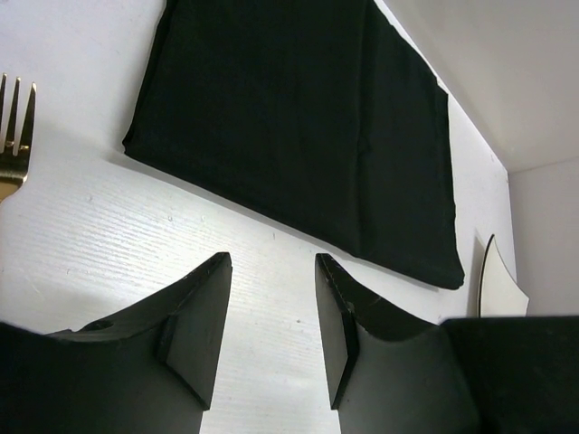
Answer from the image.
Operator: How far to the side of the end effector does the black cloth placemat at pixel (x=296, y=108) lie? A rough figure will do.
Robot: Right by 10mm.
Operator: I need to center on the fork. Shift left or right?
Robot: Left.
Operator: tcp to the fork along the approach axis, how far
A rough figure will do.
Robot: 54mm.
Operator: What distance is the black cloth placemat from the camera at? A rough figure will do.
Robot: 314mm.
